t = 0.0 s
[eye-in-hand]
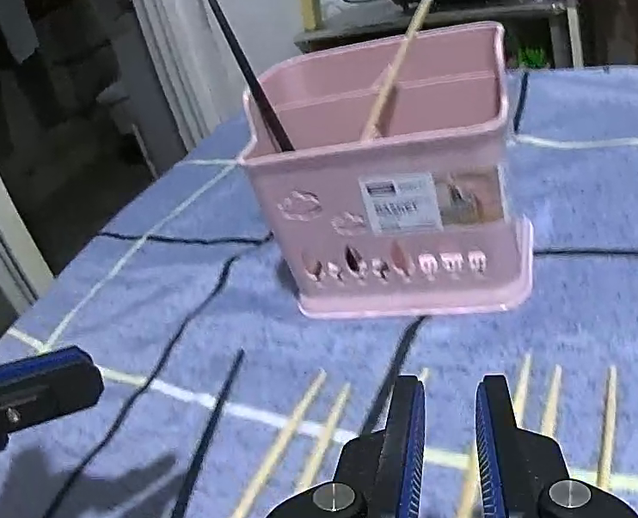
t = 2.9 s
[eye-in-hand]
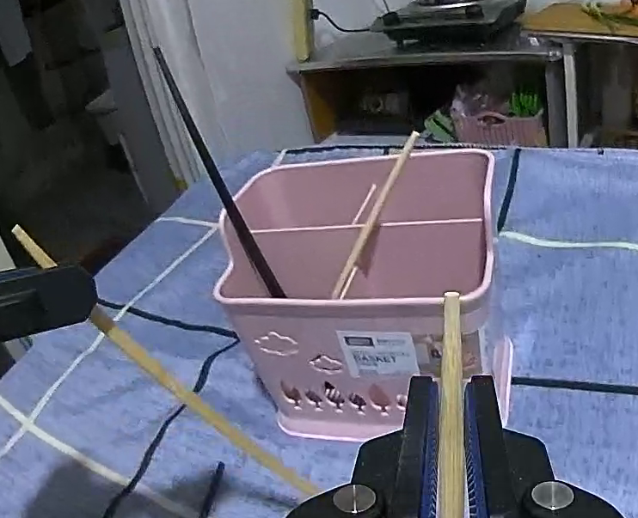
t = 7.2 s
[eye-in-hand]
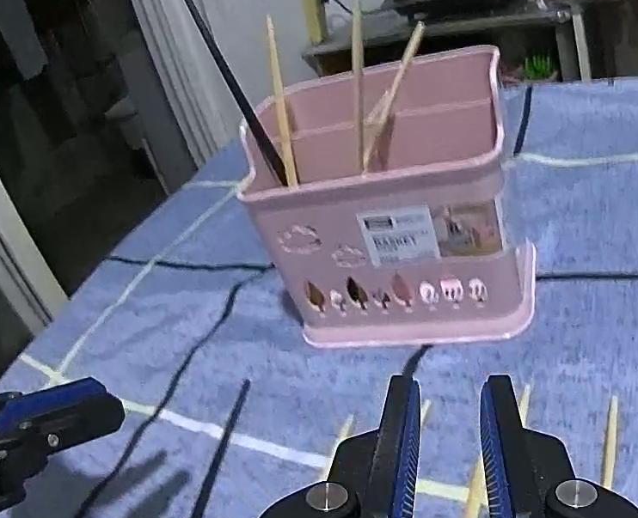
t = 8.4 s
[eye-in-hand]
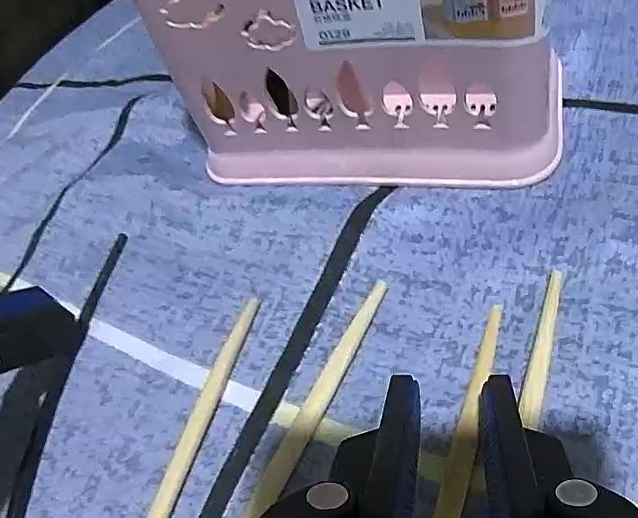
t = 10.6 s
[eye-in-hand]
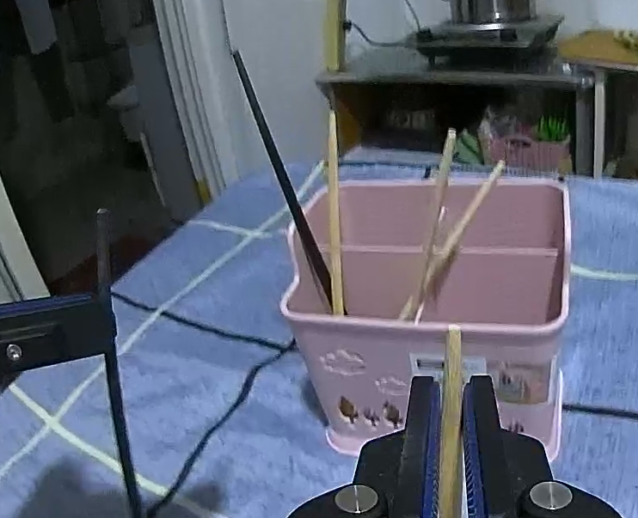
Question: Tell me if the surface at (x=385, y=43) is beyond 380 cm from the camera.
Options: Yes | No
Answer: No

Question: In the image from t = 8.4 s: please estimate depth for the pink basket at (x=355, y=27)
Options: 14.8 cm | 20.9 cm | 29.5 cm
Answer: 14.8 cm

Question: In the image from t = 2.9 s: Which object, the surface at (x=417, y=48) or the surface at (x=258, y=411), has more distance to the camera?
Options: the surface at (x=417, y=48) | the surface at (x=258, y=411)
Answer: the surface at (x=417, y=48)

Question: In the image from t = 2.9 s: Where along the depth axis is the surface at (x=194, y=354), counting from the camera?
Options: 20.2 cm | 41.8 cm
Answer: 41.8 cm

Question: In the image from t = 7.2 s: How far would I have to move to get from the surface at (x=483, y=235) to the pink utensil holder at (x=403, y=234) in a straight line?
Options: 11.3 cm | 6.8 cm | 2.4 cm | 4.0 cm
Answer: 4.0 cm

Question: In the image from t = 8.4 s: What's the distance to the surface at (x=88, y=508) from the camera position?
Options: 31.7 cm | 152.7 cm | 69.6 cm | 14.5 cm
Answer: 14.5 cm

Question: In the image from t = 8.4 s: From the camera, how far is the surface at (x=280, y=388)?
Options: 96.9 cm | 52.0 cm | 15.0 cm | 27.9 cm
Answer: 15.0 cm

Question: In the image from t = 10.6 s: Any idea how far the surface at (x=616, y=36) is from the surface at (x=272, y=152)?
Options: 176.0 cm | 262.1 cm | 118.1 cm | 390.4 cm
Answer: 118.1 cm

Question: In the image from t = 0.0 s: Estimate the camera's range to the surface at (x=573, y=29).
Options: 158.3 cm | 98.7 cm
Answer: 98.7 cm

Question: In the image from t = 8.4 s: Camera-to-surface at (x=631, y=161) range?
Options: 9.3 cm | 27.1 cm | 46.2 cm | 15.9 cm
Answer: 15.9 cm

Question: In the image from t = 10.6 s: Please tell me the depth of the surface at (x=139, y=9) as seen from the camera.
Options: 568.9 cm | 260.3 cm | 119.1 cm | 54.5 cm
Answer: 260.3 cm

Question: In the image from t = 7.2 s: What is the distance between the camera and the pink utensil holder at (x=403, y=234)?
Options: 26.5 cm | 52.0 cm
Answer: 26.5 cm

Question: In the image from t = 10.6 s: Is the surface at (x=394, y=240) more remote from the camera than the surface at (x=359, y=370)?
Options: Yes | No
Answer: Yes

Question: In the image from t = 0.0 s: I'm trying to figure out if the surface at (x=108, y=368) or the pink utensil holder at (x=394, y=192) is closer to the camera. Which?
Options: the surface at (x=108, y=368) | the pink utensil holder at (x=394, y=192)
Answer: the pink utensil holder at (x=394, y=192)

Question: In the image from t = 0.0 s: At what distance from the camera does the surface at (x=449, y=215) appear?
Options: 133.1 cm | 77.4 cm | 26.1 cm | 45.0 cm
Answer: 26.1 cm

